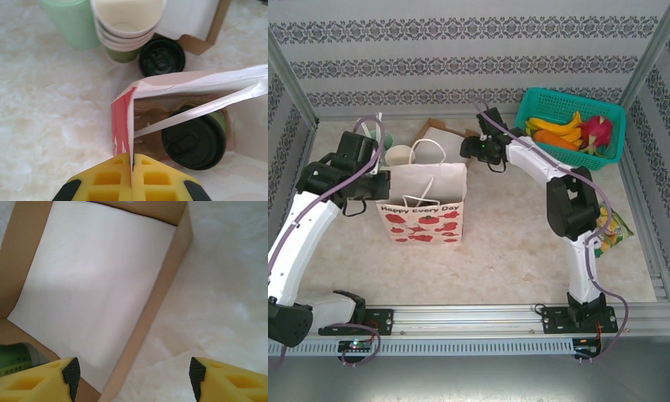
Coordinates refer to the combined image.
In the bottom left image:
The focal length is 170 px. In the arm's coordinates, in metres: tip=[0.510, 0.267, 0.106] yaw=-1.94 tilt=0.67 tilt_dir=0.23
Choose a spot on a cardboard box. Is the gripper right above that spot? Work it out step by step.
Cardboard box: pixel (167, 284)
Where the gripper would land: (169, 343)
Gap right in the image ≈ 0.003 m
Gap up in the image ≈ 0.060 m
Image right, in the arm's axes = (cos(yaw), sin(yaw)) = (cos(-1.94), sin(-1.94)) = (-0.361, -0.933)
Image up, in the arm's axes = (-sin(yaw), cos(yaw)) = (0.933, -0.361)
Move = gap right × image right + gap up × image up = 0.003 × (-0.361, -0.933) + 0.060 × (0.933, -0.361) = (0.055, -0.024) m
Target = tip + move = (0.510, 0.267) + (0.055, -0.024) = (0.565, 0.243) m
Length of the move = √(0.055² + (-0.024)²) = 0.060 m
Lined up (within 0.02 m)? 0.060 ≥ 0.02, so no
